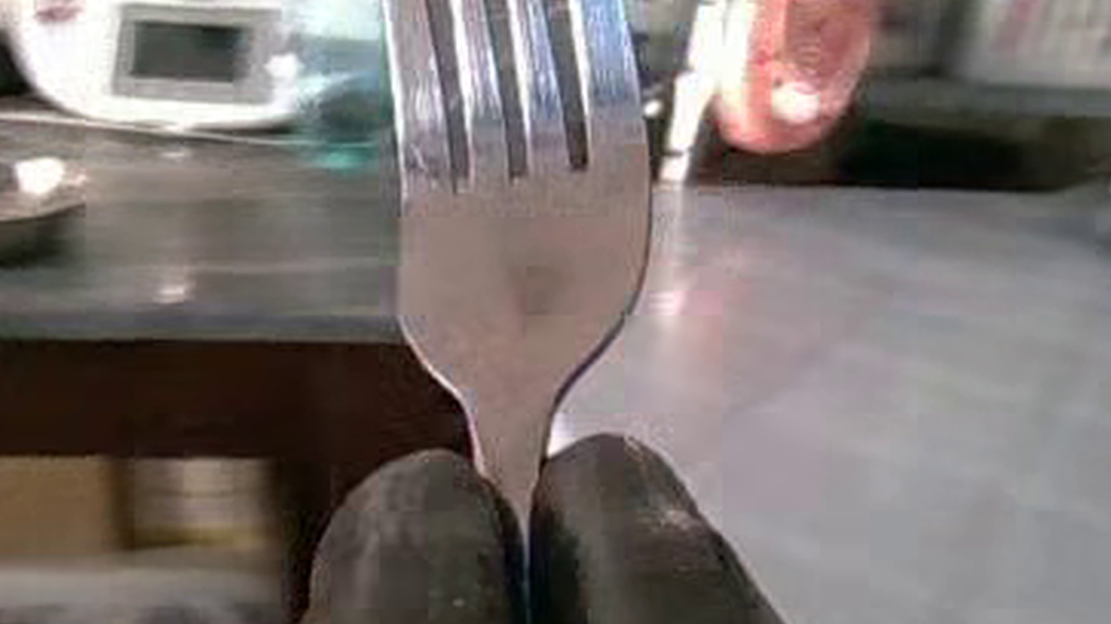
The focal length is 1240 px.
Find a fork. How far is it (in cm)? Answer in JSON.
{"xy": [521, 142], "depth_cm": 11.7}
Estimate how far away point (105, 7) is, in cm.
95.7
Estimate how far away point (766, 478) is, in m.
0.454
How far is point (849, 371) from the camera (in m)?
0.570
